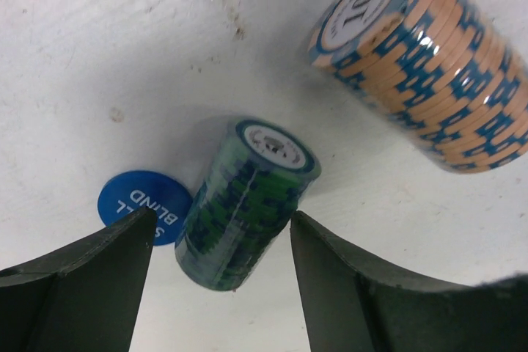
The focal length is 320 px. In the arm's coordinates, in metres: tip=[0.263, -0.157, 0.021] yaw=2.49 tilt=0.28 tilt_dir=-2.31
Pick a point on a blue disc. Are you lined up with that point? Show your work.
Blue disc: at (136, 190)
Spot straight below the gripper: (221, 215)
Gap right in the picture ≈ -0.040 m
Gap up in the picture ≈ 0.007 m
Picture right, in the arm's axes = (cos(yaw), sin(yaw)) = (cos(2.49), sin(2.49)) = (-0.795, 0.606)
Picture up, in the arm's axes = (-sin(yaw), cos(yaw)) = (-0.606, -0.795)
Move = gap right × picture right + gap up × picture up = -0.040 × (-0.795, 0.606) + 0.007 × (-0.606, -0.795) = (0.028, -0.030) m
Target = tip + move = (0.263, -0.157) + (0.028, -0.030) = (0.291, -0.187) m
Distance to move = √(0.028² + (-0.030)²) = 0.041 m
Lined up (within 0.02 m)? 0.041 ≥ 0.02, so no
